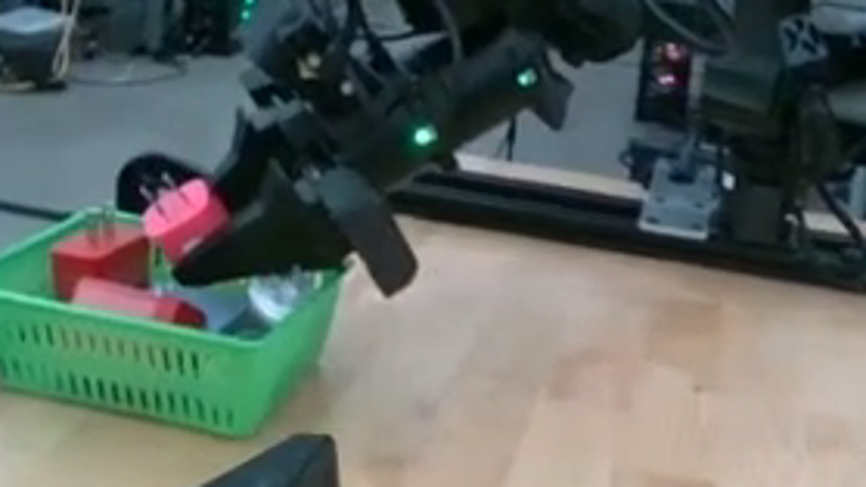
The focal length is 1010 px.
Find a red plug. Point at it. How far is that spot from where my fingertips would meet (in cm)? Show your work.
Where the fingertips would meet: at (663, 465), depth ≈ 11.0 cm
Red plug: at (184, 215), depth ≈ 49.8 cm
Forward = object depth − fingertip depth = 49.8 − 11.0 = 38.8 cm
Right of the fingertips ≈ -20.1 cm
Down from the fingertips ≈ -5.6 cm
Distance = √(forward² + right² + down²) = √(38.8² + (-20.1)² + (-5.6)²) = 44.1 cm
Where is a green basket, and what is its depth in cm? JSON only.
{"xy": [206, 383], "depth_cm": 44.6}
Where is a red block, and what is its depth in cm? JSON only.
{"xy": [103, 252], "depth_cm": 49.7}
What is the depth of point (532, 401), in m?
0.53
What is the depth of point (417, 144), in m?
0.49
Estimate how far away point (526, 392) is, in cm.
53.5
